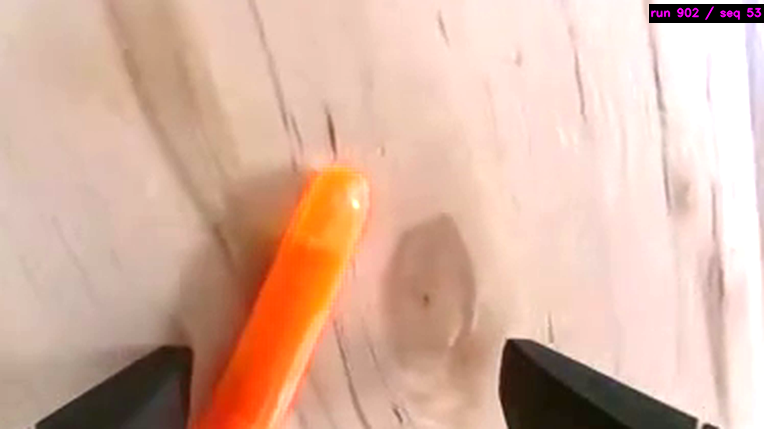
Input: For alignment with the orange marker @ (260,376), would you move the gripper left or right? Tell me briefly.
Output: Left!
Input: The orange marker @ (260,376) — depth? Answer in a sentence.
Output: I'd say 8.7 centimetres.
